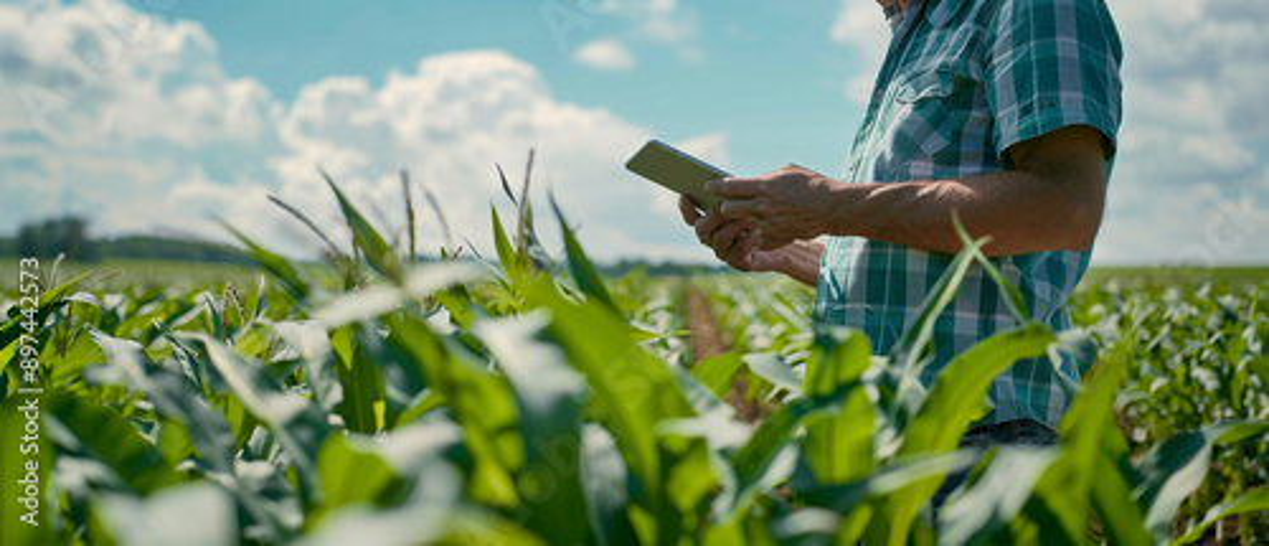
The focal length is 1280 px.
please estimate depth for the shirt pocket at (922, 113)
Answer in feet. Round it.
=> 5 ft.
Estimate how far from the lens the tablet at (676, 171) is.
(A) 7 ft
(B) 5 ft
(C) 3 ft
(D) 11 ft
=> B
